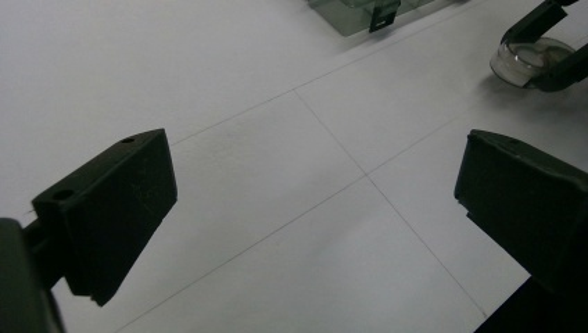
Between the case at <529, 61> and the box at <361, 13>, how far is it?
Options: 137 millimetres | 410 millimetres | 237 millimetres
137 millimetres
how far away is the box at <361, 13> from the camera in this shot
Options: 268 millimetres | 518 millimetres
268 millimetres
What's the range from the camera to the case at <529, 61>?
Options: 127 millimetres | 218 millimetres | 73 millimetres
218 millimetres
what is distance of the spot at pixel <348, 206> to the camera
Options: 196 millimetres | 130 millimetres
196 millimetres
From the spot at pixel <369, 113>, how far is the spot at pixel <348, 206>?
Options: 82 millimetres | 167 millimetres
82 millimetres
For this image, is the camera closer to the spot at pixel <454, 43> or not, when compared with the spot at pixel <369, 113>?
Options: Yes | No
No
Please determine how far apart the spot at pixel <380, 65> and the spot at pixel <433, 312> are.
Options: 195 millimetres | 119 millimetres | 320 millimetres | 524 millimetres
195 millimetres
